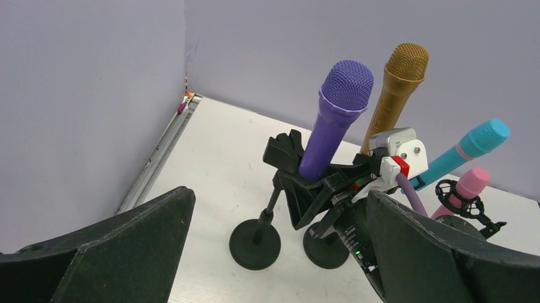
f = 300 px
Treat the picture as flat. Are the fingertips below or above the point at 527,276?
above

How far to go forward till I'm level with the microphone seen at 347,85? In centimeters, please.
13.3

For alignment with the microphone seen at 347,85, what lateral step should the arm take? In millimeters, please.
right 55

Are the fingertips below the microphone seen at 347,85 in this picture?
yes

